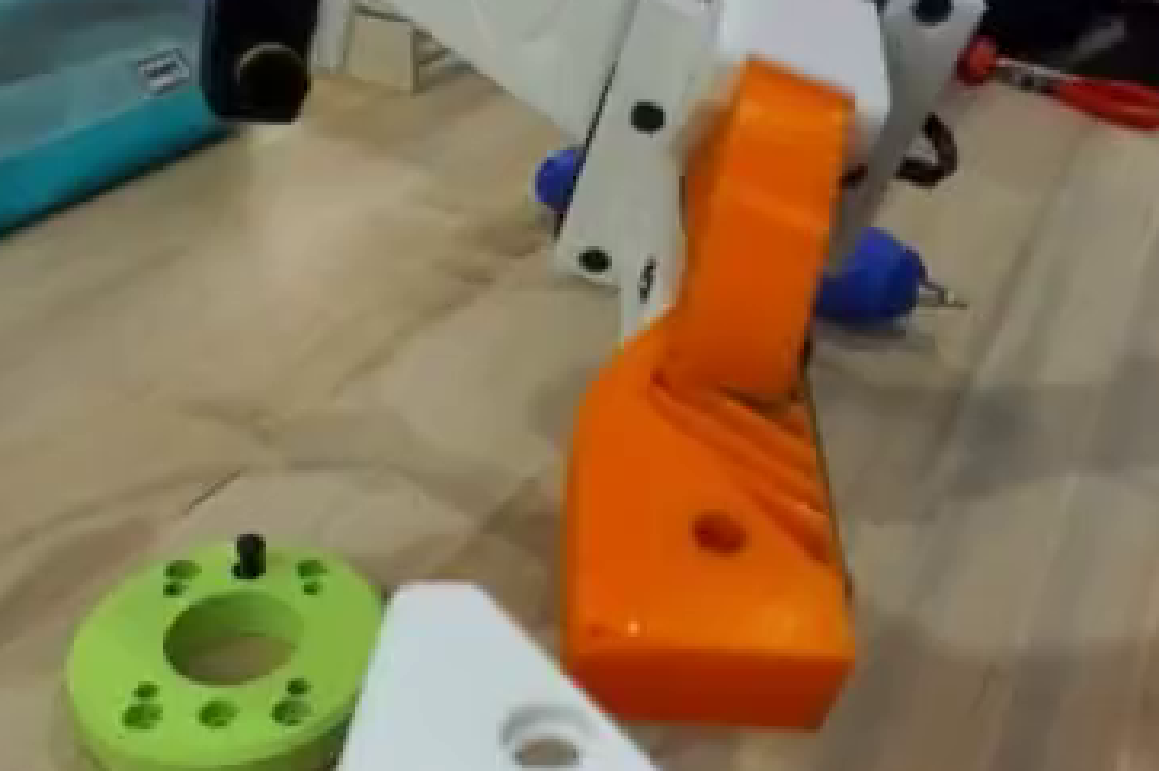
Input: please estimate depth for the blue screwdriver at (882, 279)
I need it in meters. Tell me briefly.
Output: The camera sees the blue screwdriver at (882, 279) at a depth of 0.542 m.
